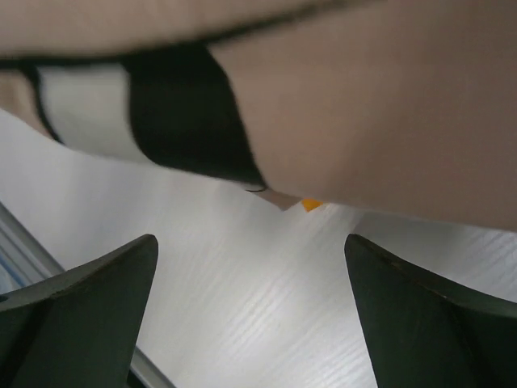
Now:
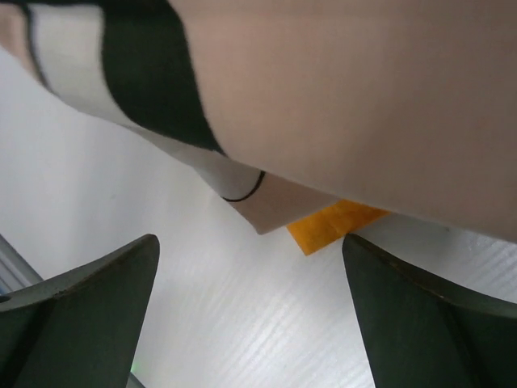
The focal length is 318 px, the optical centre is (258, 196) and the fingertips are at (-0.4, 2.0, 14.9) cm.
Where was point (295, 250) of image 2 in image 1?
[296, 214]
